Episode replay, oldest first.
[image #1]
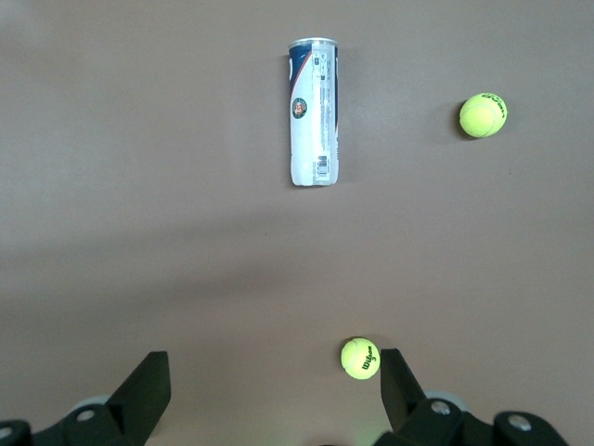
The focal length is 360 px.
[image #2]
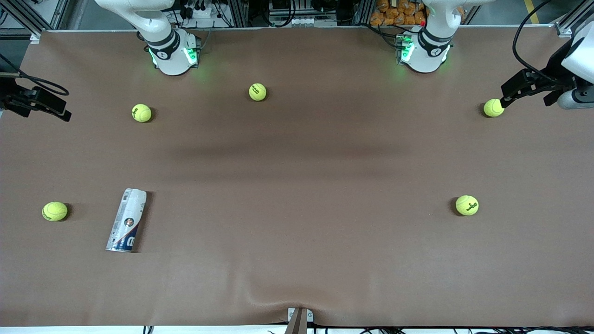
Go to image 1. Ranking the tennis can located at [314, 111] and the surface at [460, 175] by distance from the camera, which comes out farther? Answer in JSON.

{"value": "surface at [460, 175]"}

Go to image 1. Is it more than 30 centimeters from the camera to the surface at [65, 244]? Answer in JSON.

{"value": true}

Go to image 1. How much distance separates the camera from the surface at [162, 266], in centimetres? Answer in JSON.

{"value_cm": 64.3}

